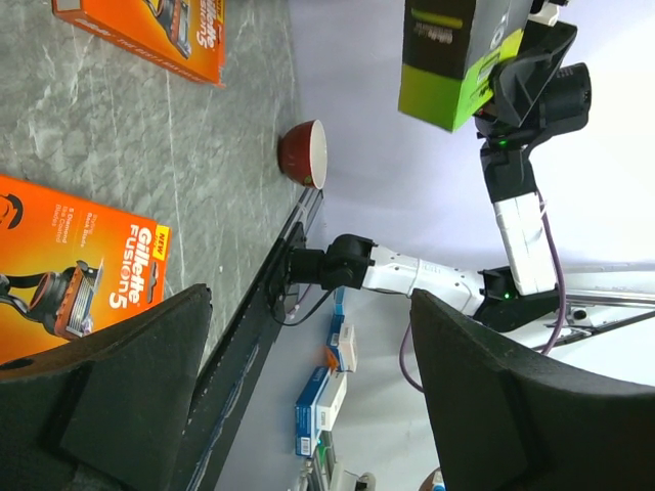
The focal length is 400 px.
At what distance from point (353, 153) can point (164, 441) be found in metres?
0.817

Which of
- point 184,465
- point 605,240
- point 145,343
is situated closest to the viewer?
point 145,343

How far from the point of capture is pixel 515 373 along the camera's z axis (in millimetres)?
72

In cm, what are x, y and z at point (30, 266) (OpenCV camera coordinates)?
(-16.7, 1.0, 22.4)

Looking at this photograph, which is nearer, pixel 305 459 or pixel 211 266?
pixel 211 266

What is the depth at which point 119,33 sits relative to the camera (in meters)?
0.284

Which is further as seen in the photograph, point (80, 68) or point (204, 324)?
point (80, 68)

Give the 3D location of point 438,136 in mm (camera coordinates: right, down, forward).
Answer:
(229, -227, 812)

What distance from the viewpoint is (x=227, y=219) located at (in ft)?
1.655

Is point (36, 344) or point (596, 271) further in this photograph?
point (596, 271)

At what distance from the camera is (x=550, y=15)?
37.9cm

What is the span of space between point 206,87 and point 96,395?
0.428 metres

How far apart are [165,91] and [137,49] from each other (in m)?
0.057

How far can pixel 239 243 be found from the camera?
541mm

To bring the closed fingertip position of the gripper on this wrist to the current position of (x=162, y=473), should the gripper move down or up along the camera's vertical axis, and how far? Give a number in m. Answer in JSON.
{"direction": "down", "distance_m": 0.043}

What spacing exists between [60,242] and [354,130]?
68.5 centimetres

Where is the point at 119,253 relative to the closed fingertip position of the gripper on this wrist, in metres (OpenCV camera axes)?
(-0.145, -0.014, 0.141)

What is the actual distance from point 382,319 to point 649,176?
0.738 m

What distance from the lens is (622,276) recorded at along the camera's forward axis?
92.3 centimetres

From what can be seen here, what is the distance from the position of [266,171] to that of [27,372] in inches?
22.53

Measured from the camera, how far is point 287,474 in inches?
30.54

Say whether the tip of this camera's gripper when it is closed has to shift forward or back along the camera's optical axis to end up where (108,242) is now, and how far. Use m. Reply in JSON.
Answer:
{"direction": "forward", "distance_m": 0.131}

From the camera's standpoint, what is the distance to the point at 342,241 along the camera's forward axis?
2.241 feet

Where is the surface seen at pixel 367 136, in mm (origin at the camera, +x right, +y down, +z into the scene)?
(88, -235, 844)

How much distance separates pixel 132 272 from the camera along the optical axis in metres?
0.307

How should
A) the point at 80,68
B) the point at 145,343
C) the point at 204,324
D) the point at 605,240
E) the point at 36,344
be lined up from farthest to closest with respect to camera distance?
the point at 605,240, the point at 80,68, the point at 36,344, the point at 204,324, the point at 145,343

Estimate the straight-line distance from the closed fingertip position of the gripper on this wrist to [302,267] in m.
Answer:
0.545
